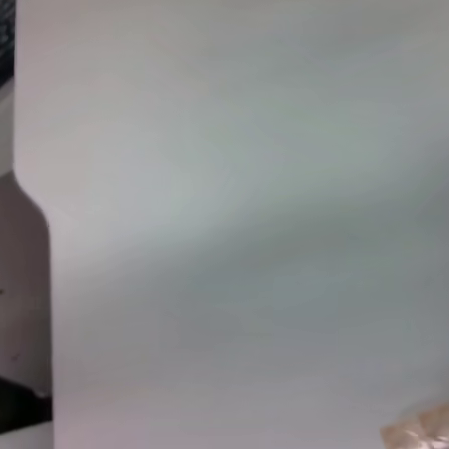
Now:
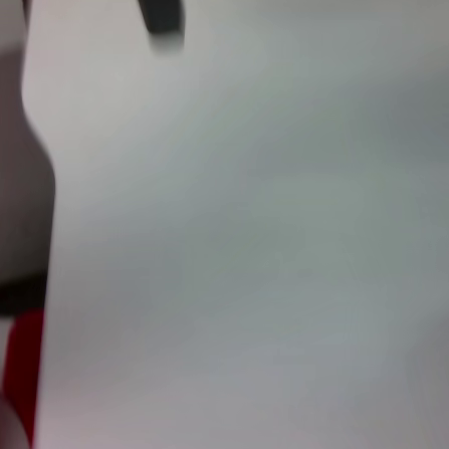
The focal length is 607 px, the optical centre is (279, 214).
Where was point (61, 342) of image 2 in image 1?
[73, 355]
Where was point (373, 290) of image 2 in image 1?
[340, 246]
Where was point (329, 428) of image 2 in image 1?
[322, 374]
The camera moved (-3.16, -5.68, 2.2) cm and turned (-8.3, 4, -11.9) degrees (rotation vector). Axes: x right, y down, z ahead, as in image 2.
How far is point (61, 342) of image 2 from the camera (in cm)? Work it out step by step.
Same point in image 1: (73, 355)
Lens distortion: small
Without the rotation = (73, 355) rotated by (8.3, -4, 11.9) degrees = (13, 218)
Disparity in y = 218 - 342 = -124 px
Pixels from centre = 218 - 214 = 4 px
Depth = (focal length * move down - pixels from centre * move ahead) / disparity = (607 * (-5.68) - 4 * 2.2) / (-124) = (-3447.76 - 8.8) / (-124) = -3456.56 / (-124) = 27.9 cm
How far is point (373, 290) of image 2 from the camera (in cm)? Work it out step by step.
Same point in image 1: (340, 246)
Lens distortion: small
Without the rotation = (340, 246) rotated by (8.3, -4, 11.9) degrees = (299, 166)
Disparity in y = 166 - 290 = -124 px
Pixels from centre = 166 - 214 = -48 px
Depth = (focal length * move down - pixels from centre * move ahead) / disparity = (607 * (-5.68) - (-48) * 2.2) / (-124) = (-3447.76 - (-105.6)) / (-124) = -3342.16 / (-124) = 27.0 cm
